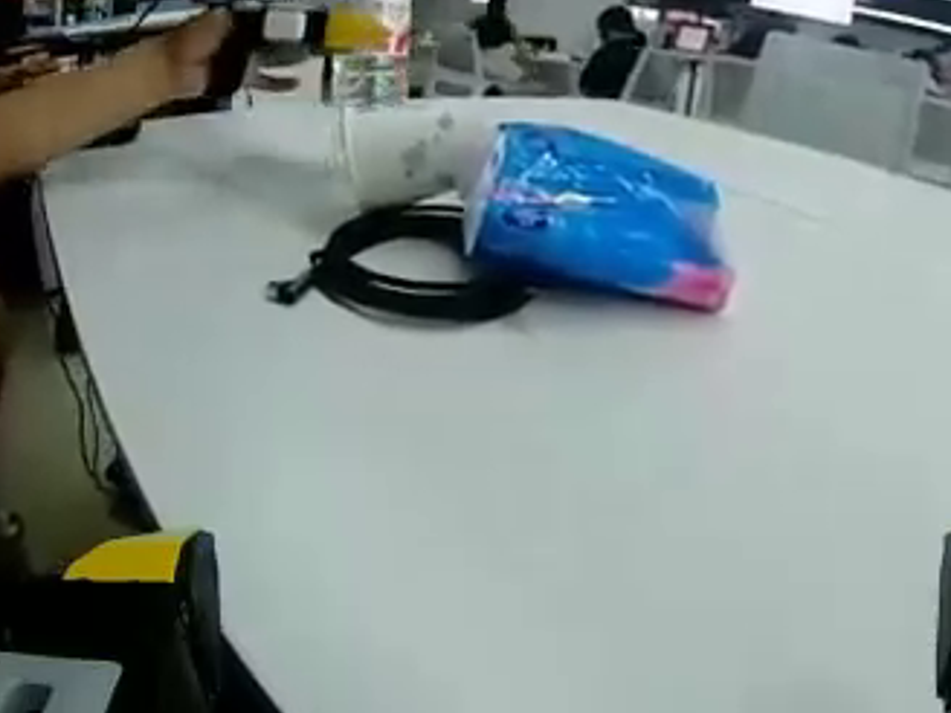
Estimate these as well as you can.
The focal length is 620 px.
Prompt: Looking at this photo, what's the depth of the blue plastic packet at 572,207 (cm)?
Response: 30.3 cm

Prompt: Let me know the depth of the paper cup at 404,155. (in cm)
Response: 35.1 cm

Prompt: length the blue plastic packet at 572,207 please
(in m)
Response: 0.126 m

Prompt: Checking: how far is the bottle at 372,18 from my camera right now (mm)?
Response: 425 mm

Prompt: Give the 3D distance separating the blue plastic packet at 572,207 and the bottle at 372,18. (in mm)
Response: 252 mm

